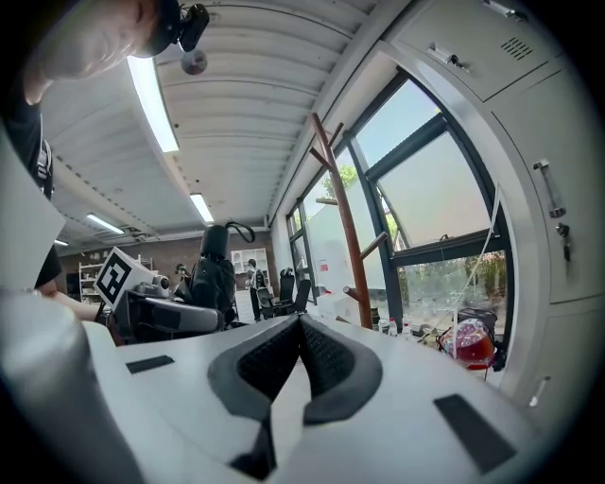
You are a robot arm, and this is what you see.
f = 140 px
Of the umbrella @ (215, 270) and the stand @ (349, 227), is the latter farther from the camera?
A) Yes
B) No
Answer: A
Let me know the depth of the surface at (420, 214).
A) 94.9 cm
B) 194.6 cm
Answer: A
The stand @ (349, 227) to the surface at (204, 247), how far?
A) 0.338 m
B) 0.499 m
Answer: A
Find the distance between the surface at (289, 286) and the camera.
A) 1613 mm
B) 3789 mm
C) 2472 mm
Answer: C
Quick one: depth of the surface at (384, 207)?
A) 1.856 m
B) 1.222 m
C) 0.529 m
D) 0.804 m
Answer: B
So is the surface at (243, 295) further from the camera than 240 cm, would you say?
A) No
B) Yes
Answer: B
